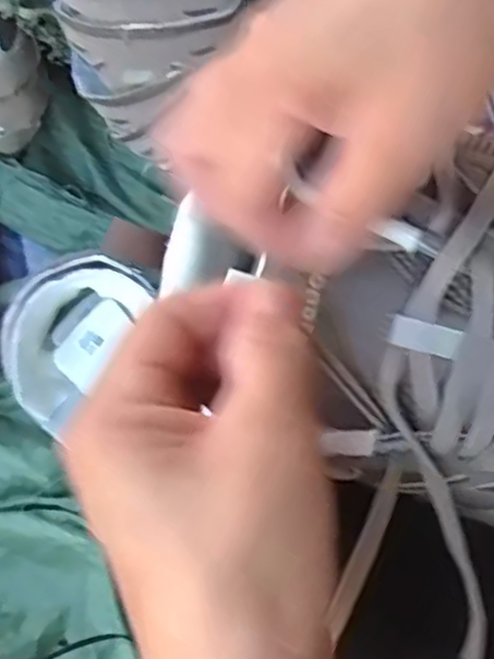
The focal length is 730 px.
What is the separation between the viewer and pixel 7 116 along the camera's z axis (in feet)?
2.616

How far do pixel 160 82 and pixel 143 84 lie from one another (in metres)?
0.017

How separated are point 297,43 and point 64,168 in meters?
0.755

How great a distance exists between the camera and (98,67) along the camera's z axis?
704mm

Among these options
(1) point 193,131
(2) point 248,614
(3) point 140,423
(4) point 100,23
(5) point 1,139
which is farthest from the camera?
(5) point 1,139

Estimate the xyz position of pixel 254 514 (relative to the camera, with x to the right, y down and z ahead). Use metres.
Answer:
(0.002, 0.043, 0.173)

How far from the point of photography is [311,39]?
0.594 ft

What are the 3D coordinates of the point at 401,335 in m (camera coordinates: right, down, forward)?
(0.053, 0.002, 0.246)

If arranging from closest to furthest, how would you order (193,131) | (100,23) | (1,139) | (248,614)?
(248,614) < (193,131) < (100,23) < (1,139)

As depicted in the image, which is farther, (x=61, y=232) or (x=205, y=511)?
(x=61, y=232)

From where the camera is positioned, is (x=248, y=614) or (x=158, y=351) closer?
(x=248, y=614)

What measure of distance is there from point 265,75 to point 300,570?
124mm

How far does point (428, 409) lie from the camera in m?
0.245

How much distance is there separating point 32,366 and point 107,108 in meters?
0.271

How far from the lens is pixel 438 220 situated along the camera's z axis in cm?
24.1

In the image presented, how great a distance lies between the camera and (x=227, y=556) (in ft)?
0.548

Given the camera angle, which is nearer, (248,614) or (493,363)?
(248,614)

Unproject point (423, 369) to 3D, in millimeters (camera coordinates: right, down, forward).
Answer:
(61, 14, 246)

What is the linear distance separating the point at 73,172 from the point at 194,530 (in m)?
0.787

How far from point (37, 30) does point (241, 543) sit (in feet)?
2.334

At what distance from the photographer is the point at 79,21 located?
68.9 centimetres

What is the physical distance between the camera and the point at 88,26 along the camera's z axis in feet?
2.233

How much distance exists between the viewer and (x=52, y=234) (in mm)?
858
